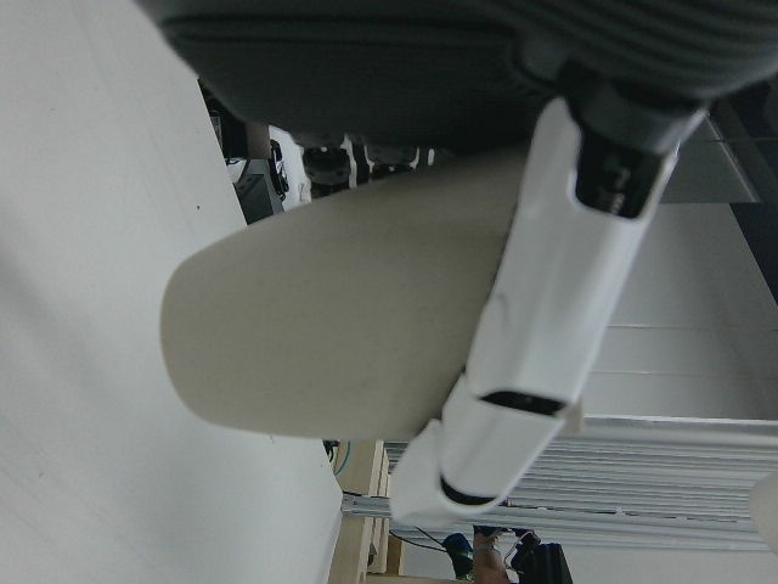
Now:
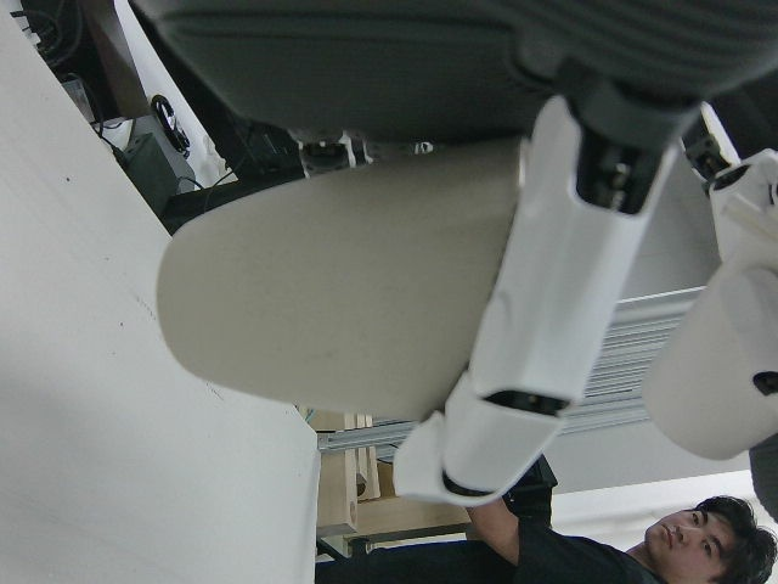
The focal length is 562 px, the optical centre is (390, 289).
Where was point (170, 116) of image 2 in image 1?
[278, 160]
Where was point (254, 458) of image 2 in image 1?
[287, 507]
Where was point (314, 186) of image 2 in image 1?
moved
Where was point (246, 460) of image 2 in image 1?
[279, 507]
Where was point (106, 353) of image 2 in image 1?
hidden
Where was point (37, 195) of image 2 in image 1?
[168, 217]
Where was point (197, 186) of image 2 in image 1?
hidden
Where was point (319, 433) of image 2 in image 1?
[345, 494]
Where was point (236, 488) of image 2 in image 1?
[265, 535]
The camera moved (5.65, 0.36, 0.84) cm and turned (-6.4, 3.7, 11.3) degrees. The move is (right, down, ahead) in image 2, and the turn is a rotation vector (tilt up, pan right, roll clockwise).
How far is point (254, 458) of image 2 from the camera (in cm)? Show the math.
In image 1: (287, 507)
Lens distortion: small
Without the rotation = (287, 507) rotated by (6.4, -3.7, -11.3) degrees = (292, 459)
Parallax in x = 292 - 254 = 38 px
Pixels from centre = 292 - 390 = -98 px
Depth = (focal length * move right - pixels from centre * move ahead) / parallax = (562 * 5.65 - (-98) * 0.84) / 38 = (3175.3 - (-82.32)) / 38 = 3257.62 / 38 = 85.7 cm
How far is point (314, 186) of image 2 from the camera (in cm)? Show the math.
In image 1: it moved, so can't triangulate
Estimated depth ≈ 12.9 cm
